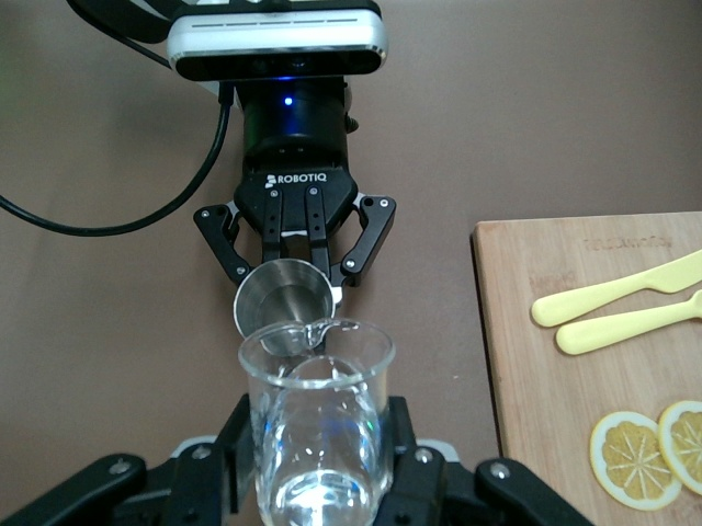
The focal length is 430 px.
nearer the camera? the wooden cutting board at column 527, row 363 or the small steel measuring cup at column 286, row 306 It's the small steel measuring cup.
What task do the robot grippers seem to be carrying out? One gripper appears to be pouring from a metal cup into a clear glass container held by the other gripper.
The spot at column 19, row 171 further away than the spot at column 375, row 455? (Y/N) Y.
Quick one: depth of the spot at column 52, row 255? 377 mm from the camera.
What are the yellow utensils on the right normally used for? Cutting or spreading food
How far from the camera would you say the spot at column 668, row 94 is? The camera is 407 mm from the spot at column 668, row 94.
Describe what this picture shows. A Robotiq gripper holds a metal cup at the rim of a clear glass container in front of another gripper, beside a wooden board with two yellow knives and lemon slices.
